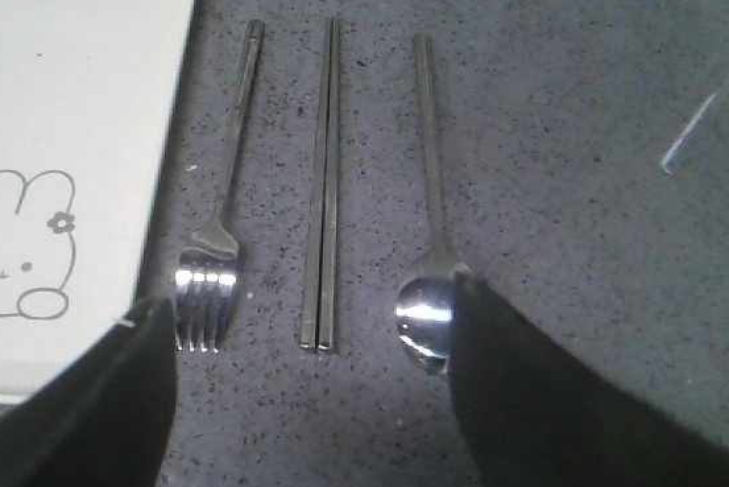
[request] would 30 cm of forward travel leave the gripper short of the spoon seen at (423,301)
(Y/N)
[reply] N
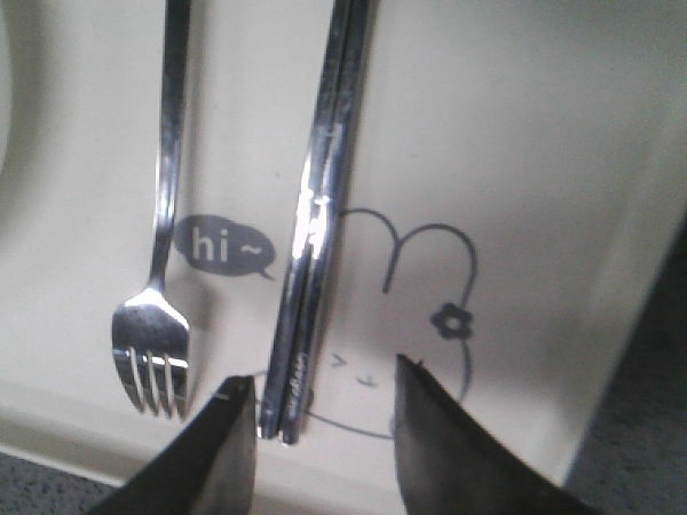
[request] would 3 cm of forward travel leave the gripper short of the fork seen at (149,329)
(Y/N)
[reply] Y
